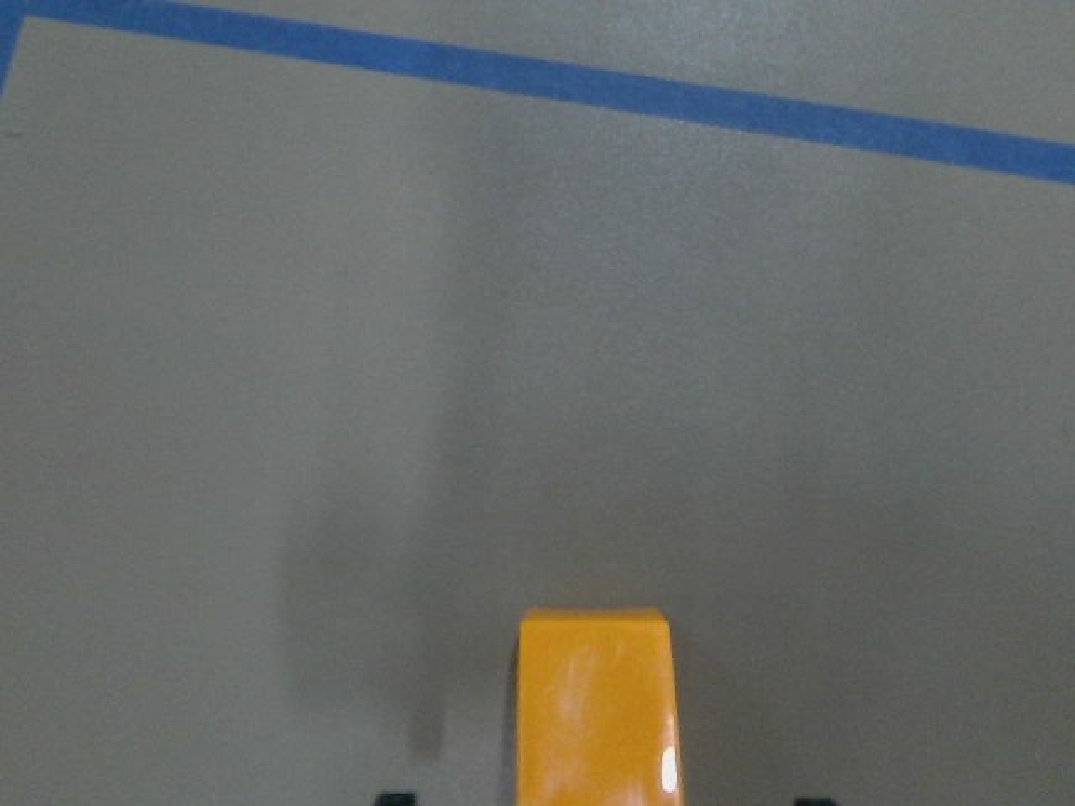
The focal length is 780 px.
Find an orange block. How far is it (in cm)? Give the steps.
Position in the image: (595, 706)
Edge pixels: (516, 707), (677, 707)
Size in the image = 677 - 516 = 161 px
Physical size ≈ 3.2 cm
Depth = focal length × physical size / size in the image = 780 × 3.2 / 161 = 15.5 cm
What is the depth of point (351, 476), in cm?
18.7
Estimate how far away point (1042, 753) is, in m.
0.173
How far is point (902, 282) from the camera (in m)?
0.187
